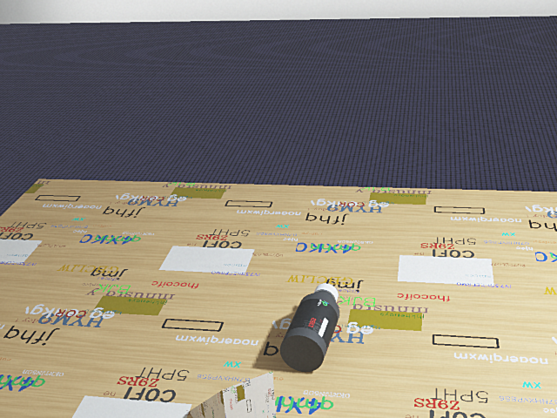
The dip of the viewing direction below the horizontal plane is 27°.
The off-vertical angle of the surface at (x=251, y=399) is 0°.
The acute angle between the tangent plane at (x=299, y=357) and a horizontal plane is 90°.
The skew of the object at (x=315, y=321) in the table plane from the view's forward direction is 18°.
